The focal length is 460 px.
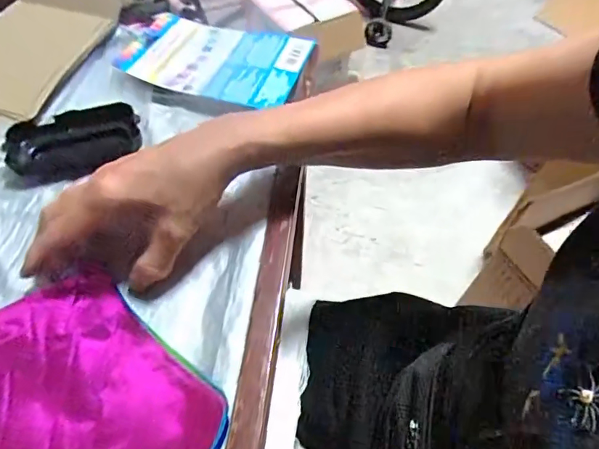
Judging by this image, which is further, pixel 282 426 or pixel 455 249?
pixel 455 249

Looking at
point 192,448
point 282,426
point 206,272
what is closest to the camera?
point 192,448

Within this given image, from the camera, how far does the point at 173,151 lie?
320 mm

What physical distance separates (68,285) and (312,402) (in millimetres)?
264

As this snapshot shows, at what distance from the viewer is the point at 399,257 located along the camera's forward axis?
3.956ft

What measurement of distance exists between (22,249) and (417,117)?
1.073 feet

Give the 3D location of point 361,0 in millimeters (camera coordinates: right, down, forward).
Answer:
(247, -887, 1803)

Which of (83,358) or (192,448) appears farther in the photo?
(83,358)

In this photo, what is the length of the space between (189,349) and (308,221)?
2.884 ft

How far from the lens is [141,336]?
33.0cm

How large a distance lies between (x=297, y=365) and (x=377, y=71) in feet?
4.583

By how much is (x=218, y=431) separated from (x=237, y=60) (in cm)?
35.3

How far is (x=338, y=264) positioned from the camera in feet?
3.926

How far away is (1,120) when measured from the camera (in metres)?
0.436

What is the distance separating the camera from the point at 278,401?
19.23 inches

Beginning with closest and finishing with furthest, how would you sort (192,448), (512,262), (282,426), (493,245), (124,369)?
(192,448) → (124,369) → (282,426) → (512,262) → (493,245)

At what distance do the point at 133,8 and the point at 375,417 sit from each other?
169.5cm

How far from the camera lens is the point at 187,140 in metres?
0.324

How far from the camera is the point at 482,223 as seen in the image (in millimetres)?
1191

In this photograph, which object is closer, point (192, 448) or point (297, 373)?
point (192, 448)

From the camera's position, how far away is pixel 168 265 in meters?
0.325

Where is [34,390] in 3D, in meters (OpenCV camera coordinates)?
(-0.179, 0.112, 0.314)
